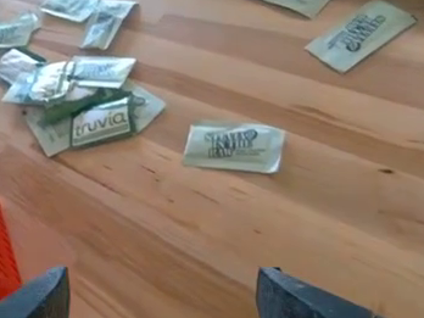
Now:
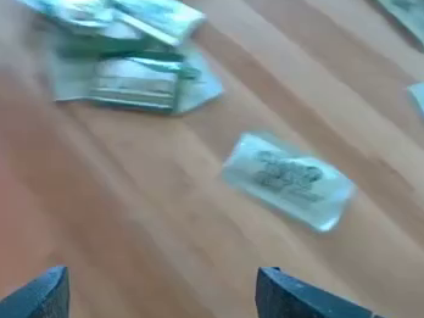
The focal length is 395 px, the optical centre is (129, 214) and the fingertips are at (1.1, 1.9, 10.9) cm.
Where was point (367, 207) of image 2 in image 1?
[301, 142]
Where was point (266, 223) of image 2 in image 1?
[226, 183]
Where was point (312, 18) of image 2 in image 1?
[215, 29]
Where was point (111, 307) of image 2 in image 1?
[129, 285]
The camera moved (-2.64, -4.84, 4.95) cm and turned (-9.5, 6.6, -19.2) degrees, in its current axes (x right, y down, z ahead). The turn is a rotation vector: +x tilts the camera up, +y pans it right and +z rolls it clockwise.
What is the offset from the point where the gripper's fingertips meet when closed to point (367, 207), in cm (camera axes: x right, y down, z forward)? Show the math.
In image 1: (301, 142)
Lens distortion: small
Corrected for the turn = (301, 142) rotated by (9.5, -6.6, 19.2) degrees = (279, 131)
Disparity in x = 279 - 367 = -88 px
Pixels from centre = 279 - 129 = 150 px
Depth = (focal length * move right - pixels from centre * move ahead) / disparity = (395 * (-2.64) - 150 * 4.95) / (-88) = (-1042.8 - 742.5) / (-88) = -1785.3 / (-88) = 20.3 cm
Right of the camera = (x - centre x) * depth / focal length = (367 - 129) * 20.3 / 395 = 12.2 cm
Down from the camera = (y - centre y) * depth / focal length = (207 - 214) * 20.3 / 395 = -0.4 cm
From the fingertips = (right, down, depth) - fingertips = (12.2, -0.4, 20.3) - (1.1, 1.9, 10.9) = (11.1, -2.3, 9.4) cm
If I closed now, would that point be between the fingertips? no
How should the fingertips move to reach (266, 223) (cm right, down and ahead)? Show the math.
In image 1: (226, 183)
Lens distortion: small
Corrected for the turn = (226, 183) rotated by (9.5, -6.6, 19.2) degrees = (197, 145)
Disparity in y = 145 - 223 = -78 px
Pixels from centre = 145 - 214 = -69 px
Depth = (focal length * move down - pixels from centre * move ahead) / disparity = (395 * (-4.84) - (-69) * 4.95) / (-78) = (-1911.8 - (-341.55)) / (-78) = -1570.25 / (-78) = 20.1 cm
Right of the camera = (x - centre x) * depth / focal length = (266 - 129) * 20.1 / 395 = 7.0 cm
Down from the camera = (y - centre y) * depth / focal length = (223 - 214) * 20.1 / 395 = 0.5 cm
From the fingertips = (right, down, depth) - fingertips = (7.0, 0.5, 20.1) - (1.1, 1.9, 10.9) = (5.9, -1.4, 9.2) cm
If I closed now, would that point be between the fingertips? no
